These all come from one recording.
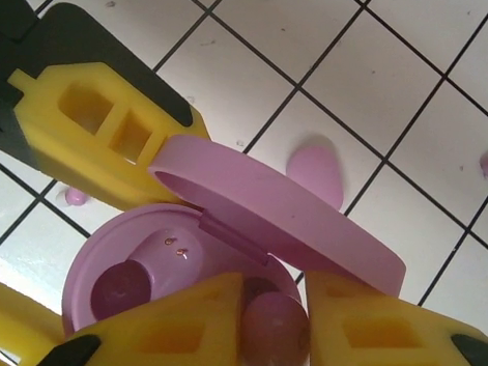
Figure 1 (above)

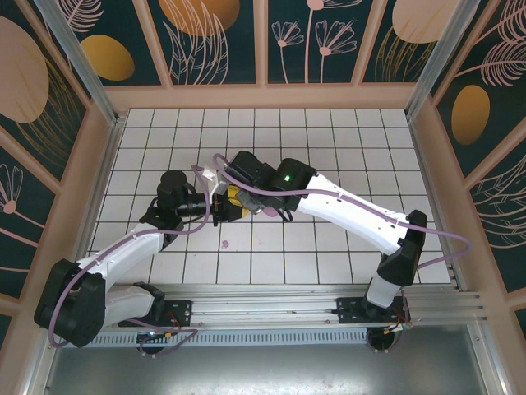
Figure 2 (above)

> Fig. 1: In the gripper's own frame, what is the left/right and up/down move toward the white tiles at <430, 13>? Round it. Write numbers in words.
fifteen centimetres right, one centimetre up
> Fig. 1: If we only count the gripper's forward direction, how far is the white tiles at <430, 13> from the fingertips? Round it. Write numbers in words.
thirty-three centimetres
